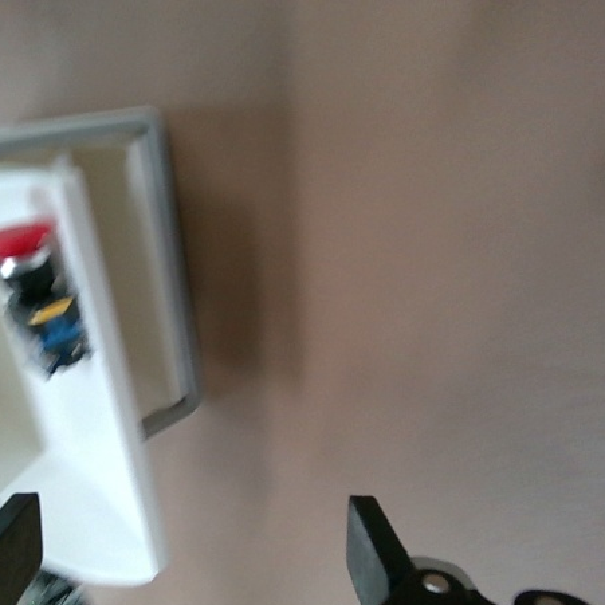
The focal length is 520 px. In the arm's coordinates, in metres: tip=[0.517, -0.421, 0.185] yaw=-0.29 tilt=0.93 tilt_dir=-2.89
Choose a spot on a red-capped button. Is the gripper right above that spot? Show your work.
Red-capped button: at (15, 240)
Where the gripper would land: (474, 325)
Gap right in the picture ≈ -0.169 m
Gap up in the picture ≈ 0.046 m
Picture right, in the arm's axes = (cos(yaw), sin(yaw)) = (cos(-0.29), sin(-0.29)) = (0.958, -0.286)
Picture up, in the arm's axes = (-sin(yaw), cos(yaw)) = (0.286, 0.958)
Move = gap right × picture right + gap up × picture up = -0.169 × (0.958, -0.286) + 0.046 × (0.286, 0.958) = (-0.149, 0.092) m
Target = tip + move = (0.517, -0.421) + (-0.149, 0.092) = (0.368, -0.329) m
Length of the move = √((-0.149)² + 0.092²) = 0.175 m
Lined up (within 0.02 m)? 0.175 ≥ 0.02, so no
